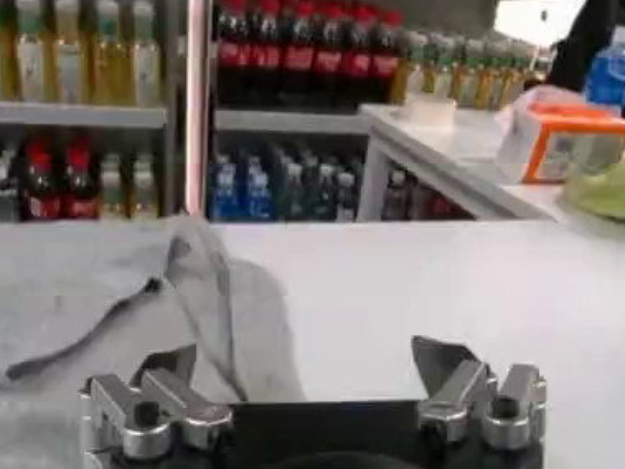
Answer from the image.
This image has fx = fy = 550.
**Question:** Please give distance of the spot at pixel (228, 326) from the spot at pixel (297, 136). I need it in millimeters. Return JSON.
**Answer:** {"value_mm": 1159}

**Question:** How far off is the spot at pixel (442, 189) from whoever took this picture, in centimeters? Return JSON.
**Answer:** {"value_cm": 89.0}

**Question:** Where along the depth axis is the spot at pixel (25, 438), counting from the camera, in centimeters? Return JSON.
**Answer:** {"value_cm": 24.2}

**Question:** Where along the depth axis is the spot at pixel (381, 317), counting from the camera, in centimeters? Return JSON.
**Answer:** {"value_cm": 37.8}

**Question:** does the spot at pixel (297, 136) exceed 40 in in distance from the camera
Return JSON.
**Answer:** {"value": true}

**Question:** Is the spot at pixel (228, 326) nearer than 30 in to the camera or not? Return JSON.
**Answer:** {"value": true}

